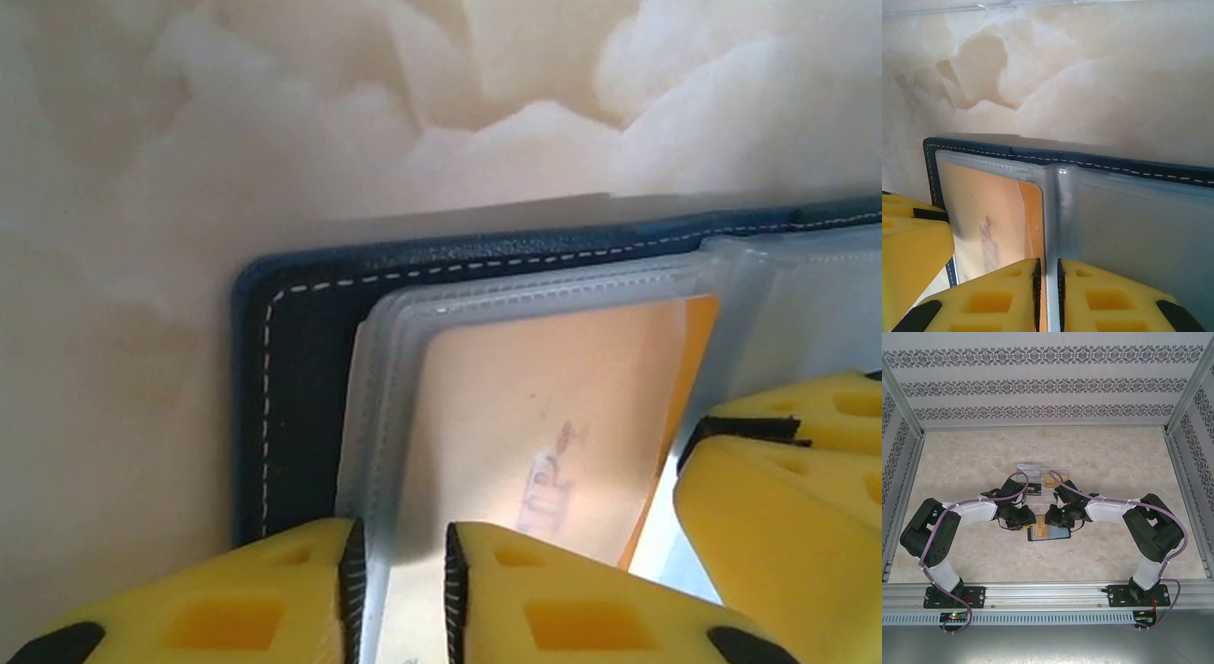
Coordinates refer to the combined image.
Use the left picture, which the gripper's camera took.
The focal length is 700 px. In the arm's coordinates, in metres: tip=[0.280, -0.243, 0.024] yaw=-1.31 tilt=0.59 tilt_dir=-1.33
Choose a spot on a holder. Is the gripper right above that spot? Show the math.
Holder: pixel (297, 382)
Going straight down, the gripper lands at: (398, 544)
Offset right in the image ≈ -0.011 m
Offset up in the image ≈ 0.029 m
Image right, in the arm's axes = (cos(yaw), sin(yaw)) = (cos(-1.31), sin(-1.31)) = (0.258, -0.966)
Image up, in the arm's axes = (-sin(yaw), cos(yaw)) = (0.966, 0.258)
Move = offset right × image right + offset up × image up = -0.011 × (0.258, -0.966) + 0.029 × (0.966, 0.258) = (0.025, 0.018) m
New position = tip + move = (0.280, -0.243) + (0.025, 0.018) = (0.305, -0.225) m
Length of the move = √(0.025² + 0.018²) = 0.031 m
Lined up (within 0.02 m)? 0.031 ≥ 0.02, so no
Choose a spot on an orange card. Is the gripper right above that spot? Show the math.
Orange card: pixel (556, 400)
Going straight down, the gripper lands at: (398, 544)
Offset right in the image ≈ 0.025 m
Offset up in the image ≈ 0.016 m
Image right, in the arm's axes = (cos(yaw), sin(yaw)) = (cos(-1.31), sin(-1.31)) = (0.258, -0.966)
Image up, in the arm's axes = (-sin(yaw), cos(yaw)) = (0.966, 0.258)
Move = offset right × image right + offset up × image up = 0.025 × (0.258, -0.966) + 0.016 × (0.966, 0.258) = (0.022, -0.020) m
New position = tip + move = (0.280, -0.243) + (0.022, -0.020) = (0.302, -0.263) m
Length of the move = √(0.022² + (-0.020)²) = 0.030 m
Lined up (within 0.02 m)? 0.030 ≥ 0.02, so no
